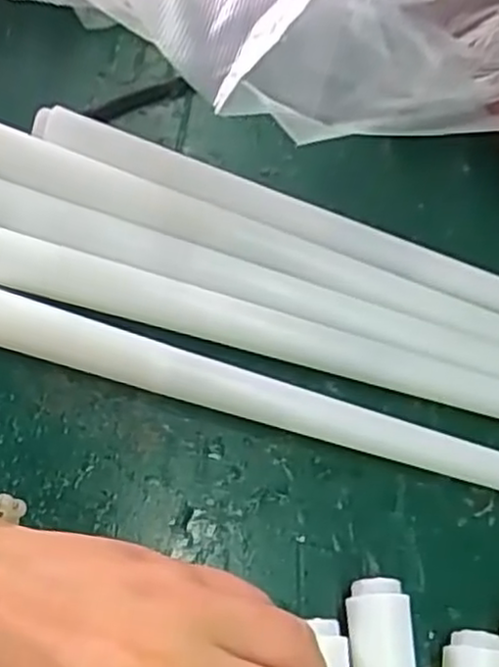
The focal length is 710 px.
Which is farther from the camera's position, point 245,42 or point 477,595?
point 477,595

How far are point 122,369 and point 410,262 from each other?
0.113 meters

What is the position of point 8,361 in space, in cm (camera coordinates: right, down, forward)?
(-8.8, 1.1, 25.6)

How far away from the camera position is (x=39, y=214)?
0.273m

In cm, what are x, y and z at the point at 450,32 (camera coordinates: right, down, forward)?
(5.3, -7.9, 23.4)

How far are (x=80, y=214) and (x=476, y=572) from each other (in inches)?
7.54

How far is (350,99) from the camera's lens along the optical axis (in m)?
0.239

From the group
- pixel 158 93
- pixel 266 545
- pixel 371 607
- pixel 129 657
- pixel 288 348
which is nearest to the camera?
pixel 129 657

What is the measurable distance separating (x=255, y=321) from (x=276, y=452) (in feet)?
0.159

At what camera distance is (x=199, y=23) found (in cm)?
23.2

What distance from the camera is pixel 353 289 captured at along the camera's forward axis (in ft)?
0.914

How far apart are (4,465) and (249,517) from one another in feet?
0.288

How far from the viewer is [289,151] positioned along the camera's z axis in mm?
321

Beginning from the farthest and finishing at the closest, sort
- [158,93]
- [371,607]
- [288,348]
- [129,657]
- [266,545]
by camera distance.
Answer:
[158,93] > [288,348] > [266,545] > [371,607] > [129,657]

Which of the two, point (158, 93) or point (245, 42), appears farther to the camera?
point (158, 93)

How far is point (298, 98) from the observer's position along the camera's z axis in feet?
0.772

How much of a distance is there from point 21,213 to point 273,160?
108 mm

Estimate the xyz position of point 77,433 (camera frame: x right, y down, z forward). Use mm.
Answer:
(-62, 36, 249)

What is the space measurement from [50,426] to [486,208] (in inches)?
7.86

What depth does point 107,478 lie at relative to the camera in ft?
0.788

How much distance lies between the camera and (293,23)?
0.216 m

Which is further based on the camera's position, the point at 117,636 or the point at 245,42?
the point at 245,42

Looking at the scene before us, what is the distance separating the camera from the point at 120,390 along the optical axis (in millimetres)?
257
